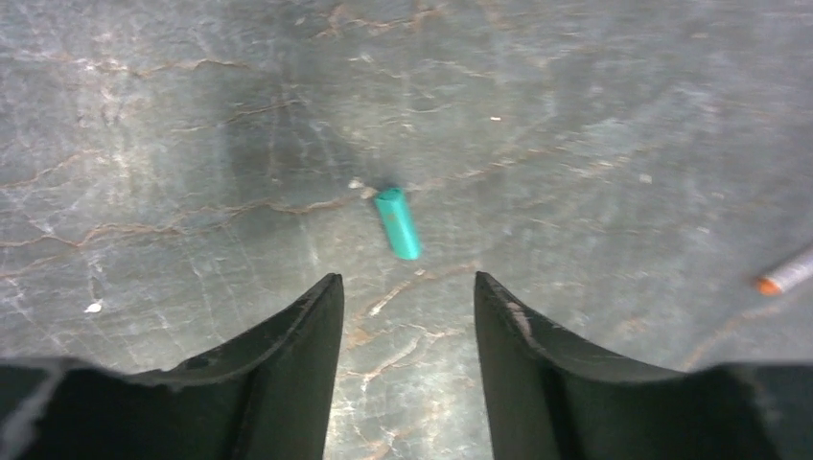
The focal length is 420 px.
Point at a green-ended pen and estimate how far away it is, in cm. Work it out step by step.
Location: (390, 200)
Endpoints: (386, 189), (411, 259)
Size in pixels = √((411 - 386)² + (259 - 189)²) = 74 px
Actual size ≈ 3.2 cm
Depth = focal length · actual size / size in pixels = 420 · 3.2 / 74 = 18.2 cm
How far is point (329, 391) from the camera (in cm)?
11.9
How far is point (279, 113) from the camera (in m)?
0.148
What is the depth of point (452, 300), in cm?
21.5
